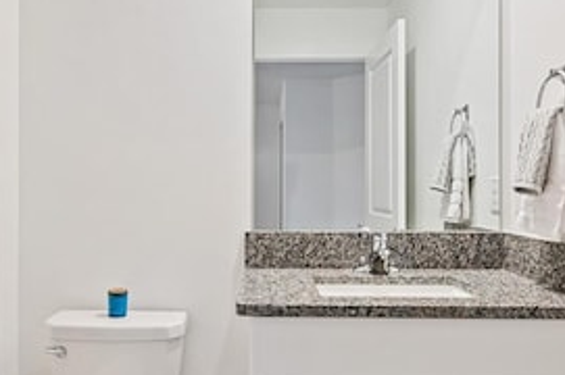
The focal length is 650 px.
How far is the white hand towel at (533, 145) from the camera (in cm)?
166.2
